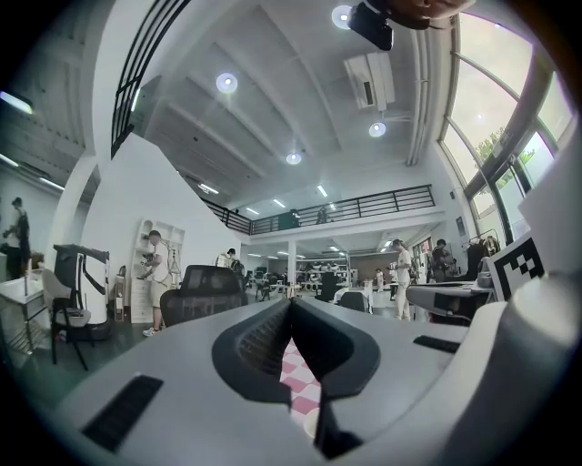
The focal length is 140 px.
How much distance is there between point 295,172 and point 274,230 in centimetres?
317.3

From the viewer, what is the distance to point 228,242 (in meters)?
4.22

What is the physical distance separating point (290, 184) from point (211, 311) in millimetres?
6795

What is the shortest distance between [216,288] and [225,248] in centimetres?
365.5

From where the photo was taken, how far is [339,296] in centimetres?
244.4

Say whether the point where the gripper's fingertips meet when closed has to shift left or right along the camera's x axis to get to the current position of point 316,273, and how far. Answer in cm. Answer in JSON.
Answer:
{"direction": "right", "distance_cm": 109.7}

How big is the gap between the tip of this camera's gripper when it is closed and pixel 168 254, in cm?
369.4

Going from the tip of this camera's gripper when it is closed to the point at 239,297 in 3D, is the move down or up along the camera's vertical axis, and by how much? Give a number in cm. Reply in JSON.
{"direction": "down", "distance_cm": 40.0}

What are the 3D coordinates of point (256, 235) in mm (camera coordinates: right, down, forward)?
(-1656, 255, 6920)

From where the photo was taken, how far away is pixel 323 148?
5.79 m

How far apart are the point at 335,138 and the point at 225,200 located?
711.8cm

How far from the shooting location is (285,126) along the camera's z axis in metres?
4.86

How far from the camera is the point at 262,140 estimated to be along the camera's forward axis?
5.31 metres

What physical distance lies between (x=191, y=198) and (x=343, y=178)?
19.962ft

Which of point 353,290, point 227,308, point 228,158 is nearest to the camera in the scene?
point 227,308

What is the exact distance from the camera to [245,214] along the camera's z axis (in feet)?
27.40

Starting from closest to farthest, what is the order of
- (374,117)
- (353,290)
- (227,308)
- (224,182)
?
(227,308) → (353,290) → (374,117) → (224,182)

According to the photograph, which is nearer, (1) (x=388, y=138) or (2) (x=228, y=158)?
(1) (x=388, y=138)

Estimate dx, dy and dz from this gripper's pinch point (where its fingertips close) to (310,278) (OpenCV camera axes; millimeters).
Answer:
(872, 1934, 5401)

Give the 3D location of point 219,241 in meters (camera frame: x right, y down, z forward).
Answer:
(-2.106, 0.345, 3.902)

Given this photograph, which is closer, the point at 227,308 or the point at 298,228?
the point at 227,308

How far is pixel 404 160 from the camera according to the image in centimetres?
470.1

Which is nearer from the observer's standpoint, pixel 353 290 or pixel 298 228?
pixel 353 290

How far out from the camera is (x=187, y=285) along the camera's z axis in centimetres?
62.6

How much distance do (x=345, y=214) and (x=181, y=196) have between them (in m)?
5.46

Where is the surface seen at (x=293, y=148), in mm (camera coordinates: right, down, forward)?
(184, -3811, 5895)

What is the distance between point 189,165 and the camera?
573.6 cm
